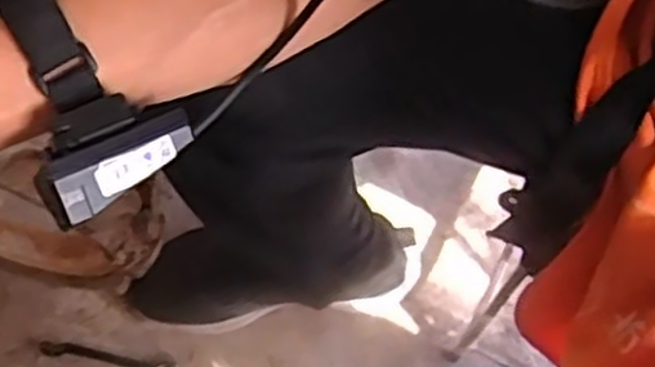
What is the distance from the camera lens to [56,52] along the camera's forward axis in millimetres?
383

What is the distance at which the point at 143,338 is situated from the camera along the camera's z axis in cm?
87.2

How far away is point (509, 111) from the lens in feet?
1.75

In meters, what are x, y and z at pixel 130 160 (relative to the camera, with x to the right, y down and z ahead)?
(-0.087, -0.010, 0.385)

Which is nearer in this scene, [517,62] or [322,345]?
[517,62]

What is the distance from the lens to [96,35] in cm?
38.8

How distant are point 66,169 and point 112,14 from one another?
7.4 cm

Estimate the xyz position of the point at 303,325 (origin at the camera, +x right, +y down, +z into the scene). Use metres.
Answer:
(-0.024, 0.143, 0.884)

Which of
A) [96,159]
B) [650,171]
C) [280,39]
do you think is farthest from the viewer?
[650,171]

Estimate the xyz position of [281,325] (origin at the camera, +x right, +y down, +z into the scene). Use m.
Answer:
(-0.046, 0.143, 0.879)

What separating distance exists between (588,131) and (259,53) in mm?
215

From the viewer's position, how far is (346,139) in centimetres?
54.1

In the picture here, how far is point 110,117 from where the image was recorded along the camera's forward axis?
38.3cm

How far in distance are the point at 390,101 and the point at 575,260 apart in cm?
15.7

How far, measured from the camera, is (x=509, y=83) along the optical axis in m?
0.53

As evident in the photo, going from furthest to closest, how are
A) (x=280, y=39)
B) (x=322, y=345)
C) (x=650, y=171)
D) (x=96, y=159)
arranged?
1. (x=322, y=345)
2. (x=650, y=171)
3. (x=280, y=39)
4. (x=96, y=159)

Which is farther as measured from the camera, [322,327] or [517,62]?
[322,327]

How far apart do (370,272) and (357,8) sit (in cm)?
40.8

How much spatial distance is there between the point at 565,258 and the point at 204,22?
29.2 centimetres

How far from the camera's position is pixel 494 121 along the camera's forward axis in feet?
1.76

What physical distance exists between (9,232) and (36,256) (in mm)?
36

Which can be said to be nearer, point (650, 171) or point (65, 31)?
point (65, 31)

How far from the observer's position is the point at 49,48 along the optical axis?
38.2 cm
